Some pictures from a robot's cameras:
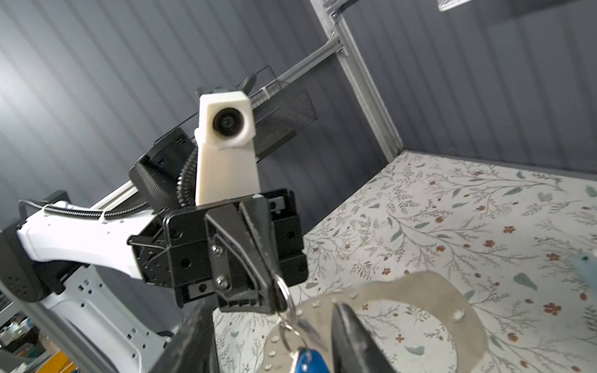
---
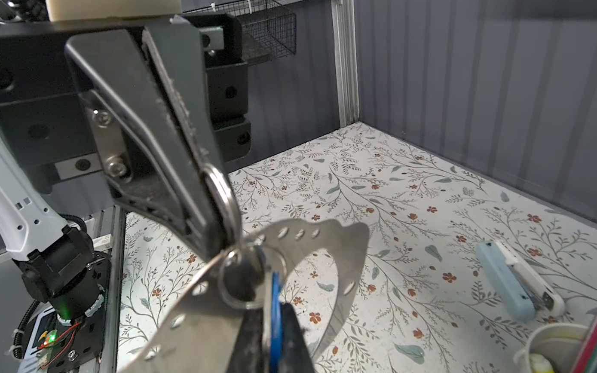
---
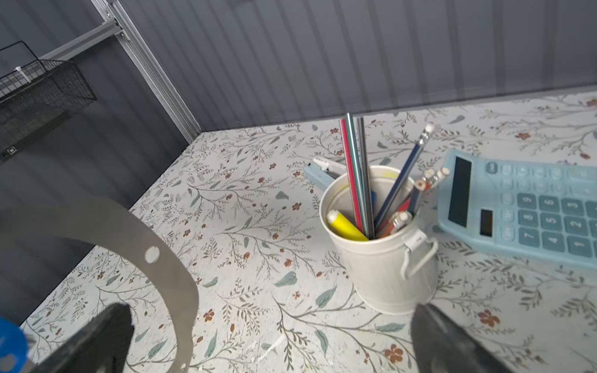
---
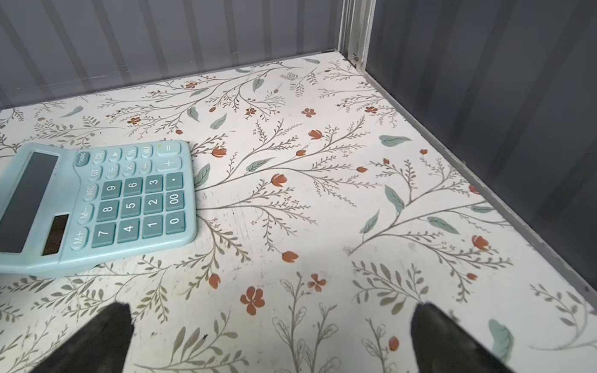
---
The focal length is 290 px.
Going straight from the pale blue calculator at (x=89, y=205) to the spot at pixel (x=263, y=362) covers 0.172 m.
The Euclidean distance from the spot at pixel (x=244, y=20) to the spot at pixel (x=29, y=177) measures 0.331 m.
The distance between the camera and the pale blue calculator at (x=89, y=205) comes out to 0.220 m.
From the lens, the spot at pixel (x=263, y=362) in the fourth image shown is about 0.184 m away.
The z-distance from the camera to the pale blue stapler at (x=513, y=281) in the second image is 0.405 m.
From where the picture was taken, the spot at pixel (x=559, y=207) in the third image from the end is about 0.561 m away.
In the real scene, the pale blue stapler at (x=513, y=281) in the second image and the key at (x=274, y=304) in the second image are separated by 0.426 m, point to point.
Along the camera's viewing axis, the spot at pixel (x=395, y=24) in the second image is 0.692 m out.
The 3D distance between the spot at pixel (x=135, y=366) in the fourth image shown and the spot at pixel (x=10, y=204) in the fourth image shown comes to 0.148 m.
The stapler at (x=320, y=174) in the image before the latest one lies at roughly 0.485 m from the camera.
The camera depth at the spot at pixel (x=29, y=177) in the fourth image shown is 0.220 m.
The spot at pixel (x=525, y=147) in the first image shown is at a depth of 0.625 m.
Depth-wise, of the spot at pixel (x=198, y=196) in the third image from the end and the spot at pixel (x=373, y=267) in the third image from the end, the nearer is the spot at pixel (x=198, y=196) in the third image from the end.
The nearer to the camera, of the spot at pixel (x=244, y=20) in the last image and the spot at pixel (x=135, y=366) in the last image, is the spot at pixel (x=135, y=366) in the last image.
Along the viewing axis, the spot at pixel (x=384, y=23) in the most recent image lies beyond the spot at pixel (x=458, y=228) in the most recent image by 0.172 m.
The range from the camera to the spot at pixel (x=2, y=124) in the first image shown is 0.582 m.
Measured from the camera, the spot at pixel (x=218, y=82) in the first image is 0.743 m away.
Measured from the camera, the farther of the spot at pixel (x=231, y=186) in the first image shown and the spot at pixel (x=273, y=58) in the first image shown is the spot at pixel (x=273, y=58) in the first image shown.
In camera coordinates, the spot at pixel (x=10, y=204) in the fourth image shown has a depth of 0.201 m.
